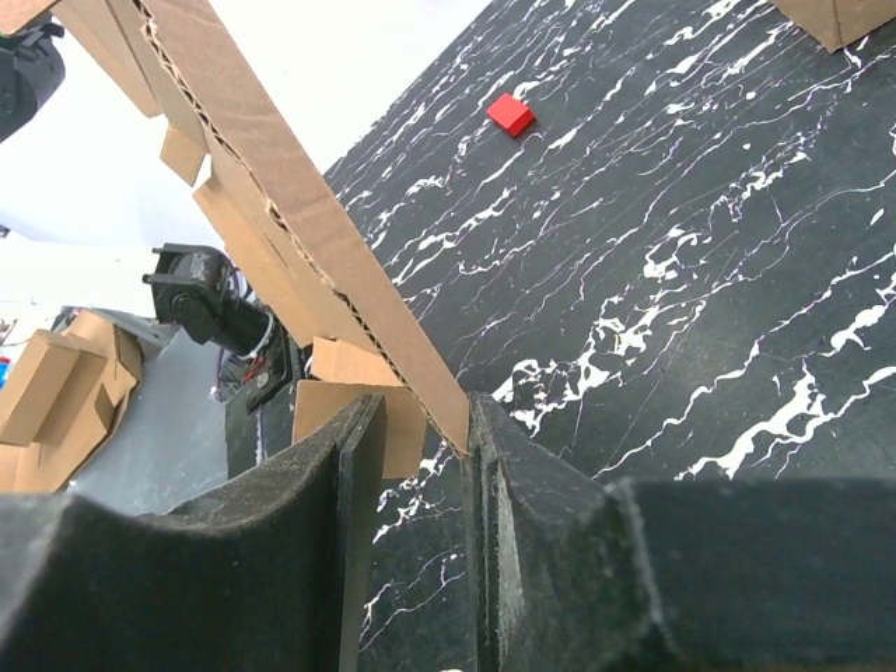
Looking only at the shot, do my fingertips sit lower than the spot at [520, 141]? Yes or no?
yes
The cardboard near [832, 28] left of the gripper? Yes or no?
no
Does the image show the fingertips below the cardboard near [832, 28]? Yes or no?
yes
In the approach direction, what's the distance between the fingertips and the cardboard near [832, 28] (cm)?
roughly 28.6cm
